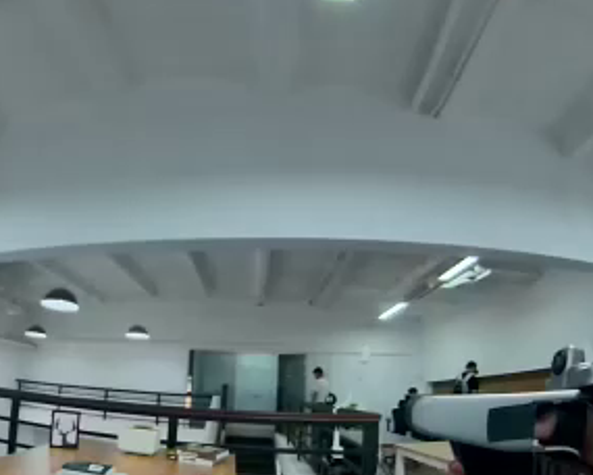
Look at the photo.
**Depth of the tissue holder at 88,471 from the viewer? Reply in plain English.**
In this image, the depth of the tissue holder at 88,471 is roughly 63 centimetres.

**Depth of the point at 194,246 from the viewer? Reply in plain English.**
In this image, the depth of the point at 194,246 is roughly 225 centimetres.

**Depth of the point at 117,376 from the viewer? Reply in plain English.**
In this image, the depth of the point at 117,376 is roughly 592 centimetres.

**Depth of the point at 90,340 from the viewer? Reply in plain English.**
In this image, the depth of the point at 90,340 is roughly 616 centimetres.

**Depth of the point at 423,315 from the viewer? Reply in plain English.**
In this image, the depth of the point at 423,315 is roughly 817 centimetres.

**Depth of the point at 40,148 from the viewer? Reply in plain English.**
In this image, the depth of the point at 40,148 is roughly 249 centimetres.

